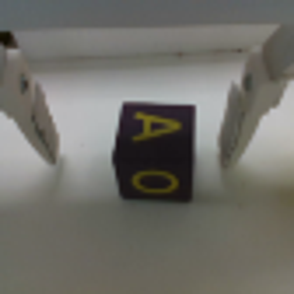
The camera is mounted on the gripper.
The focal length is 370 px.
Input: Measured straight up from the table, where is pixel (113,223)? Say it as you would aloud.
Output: Zero centimetres
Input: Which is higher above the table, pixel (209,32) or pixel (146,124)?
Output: Pixel (146,124)
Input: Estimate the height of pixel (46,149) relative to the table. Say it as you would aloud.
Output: Two centimetres
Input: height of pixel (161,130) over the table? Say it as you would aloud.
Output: Four centimetres
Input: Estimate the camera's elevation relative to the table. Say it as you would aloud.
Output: Seventeen centimetres
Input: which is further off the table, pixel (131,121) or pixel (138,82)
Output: Pixel (131,121)
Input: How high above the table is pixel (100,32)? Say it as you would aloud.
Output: Two centimetres
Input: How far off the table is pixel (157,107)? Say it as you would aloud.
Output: Four centimetres
